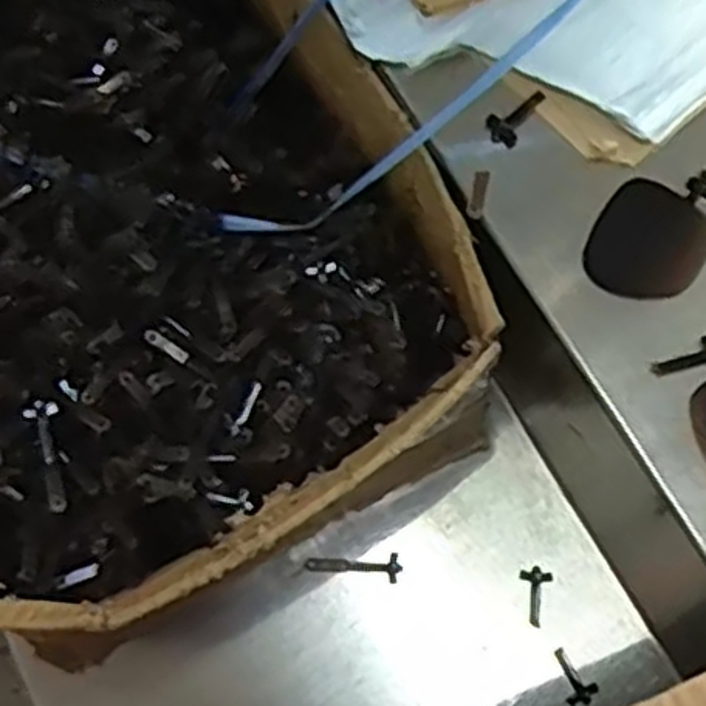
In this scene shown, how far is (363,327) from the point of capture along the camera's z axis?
47.6cm

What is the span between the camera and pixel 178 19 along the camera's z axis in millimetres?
549

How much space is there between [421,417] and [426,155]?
11.9cm

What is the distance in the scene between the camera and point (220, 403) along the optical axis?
466 millimetres

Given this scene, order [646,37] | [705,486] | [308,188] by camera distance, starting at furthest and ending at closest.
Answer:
[308,188] > [646,37] > [705,486]

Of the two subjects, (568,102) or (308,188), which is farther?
(308,188)

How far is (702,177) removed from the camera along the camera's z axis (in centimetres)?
43.1

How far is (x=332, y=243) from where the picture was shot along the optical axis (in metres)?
0.485

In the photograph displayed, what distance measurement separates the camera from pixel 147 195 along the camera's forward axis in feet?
1.604

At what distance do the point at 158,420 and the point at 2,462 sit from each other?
0.076 m

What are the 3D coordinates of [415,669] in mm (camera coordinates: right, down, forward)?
(32, 164, 506)

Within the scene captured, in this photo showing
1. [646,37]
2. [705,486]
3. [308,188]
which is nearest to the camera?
[705,486]

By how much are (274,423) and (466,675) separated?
17.0 centimetres

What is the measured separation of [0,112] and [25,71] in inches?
0.95

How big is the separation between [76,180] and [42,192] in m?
0.018

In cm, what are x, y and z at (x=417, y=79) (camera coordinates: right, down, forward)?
(3.0, -12.7, 46.6)

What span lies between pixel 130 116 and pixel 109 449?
16.9 centimetres

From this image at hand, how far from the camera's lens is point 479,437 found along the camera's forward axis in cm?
52.4

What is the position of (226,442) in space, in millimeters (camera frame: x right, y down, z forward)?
(-59, 42, 461)

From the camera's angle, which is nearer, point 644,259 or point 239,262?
point 644,259

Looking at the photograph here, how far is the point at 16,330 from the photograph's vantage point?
0.477 m

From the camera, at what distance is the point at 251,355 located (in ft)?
1.545
